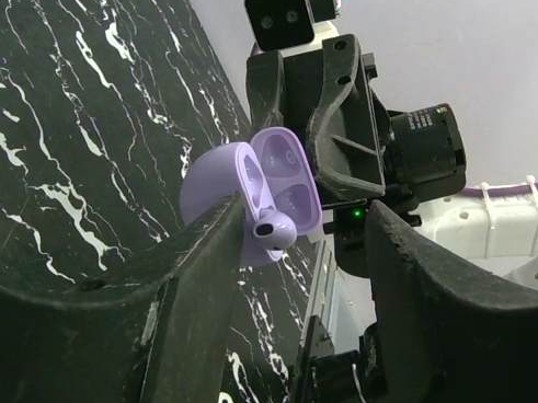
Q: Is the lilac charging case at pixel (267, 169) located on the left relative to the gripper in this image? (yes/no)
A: Yes
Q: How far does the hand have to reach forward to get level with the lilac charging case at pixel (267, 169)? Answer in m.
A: Approximately 0.025 metres
